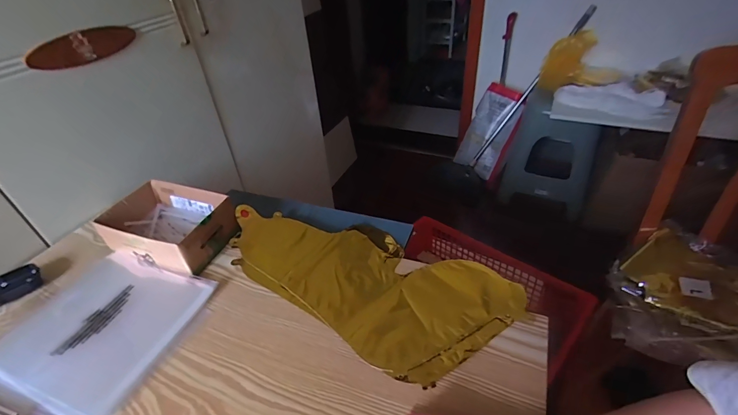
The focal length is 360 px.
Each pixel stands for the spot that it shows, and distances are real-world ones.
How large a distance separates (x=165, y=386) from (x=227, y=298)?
0.130 m

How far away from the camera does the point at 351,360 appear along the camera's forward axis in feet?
1.406

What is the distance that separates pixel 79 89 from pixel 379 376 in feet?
2.368

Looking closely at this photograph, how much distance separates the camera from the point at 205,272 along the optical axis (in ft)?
1.828

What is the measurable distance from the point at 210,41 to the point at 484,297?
852 millimetres

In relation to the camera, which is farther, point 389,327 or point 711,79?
point 711,79

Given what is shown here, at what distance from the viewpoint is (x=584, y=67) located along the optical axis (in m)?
2.300

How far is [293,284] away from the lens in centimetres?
51.8

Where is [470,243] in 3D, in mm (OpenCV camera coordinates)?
(281, 101, 1008)

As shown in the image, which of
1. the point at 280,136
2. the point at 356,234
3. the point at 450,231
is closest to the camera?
the point at 356,234

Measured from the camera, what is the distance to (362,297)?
49.7cm

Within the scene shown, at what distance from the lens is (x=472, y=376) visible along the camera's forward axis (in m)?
0.406

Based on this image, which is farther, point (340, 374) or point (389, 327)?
point (389, 327)

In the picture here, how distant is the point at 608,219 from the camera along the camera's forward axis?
175.2 centimetres

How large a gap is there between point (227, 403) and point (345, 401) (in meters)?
0.133

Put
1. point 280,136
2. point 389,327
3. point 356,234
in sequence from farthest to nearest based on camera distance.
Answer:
1. point 280,136
2. point 356,234
3. point 389,327

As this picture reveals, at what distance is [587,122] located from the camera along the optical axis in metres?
1.703

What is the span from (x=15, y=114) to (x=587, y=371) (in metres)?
1.197

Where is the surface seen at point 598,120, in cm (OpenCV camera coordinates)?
(106.0, -40.4, 170.9)

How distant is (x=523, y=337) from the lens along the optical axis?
442mm

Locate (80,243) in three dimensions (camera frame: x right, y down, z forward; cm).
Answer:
(-52.1, 6.5, 63.8)

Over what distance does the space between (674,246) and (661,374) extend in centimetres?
27.4

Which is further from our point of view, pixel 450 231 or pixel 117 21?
pixel 450 231
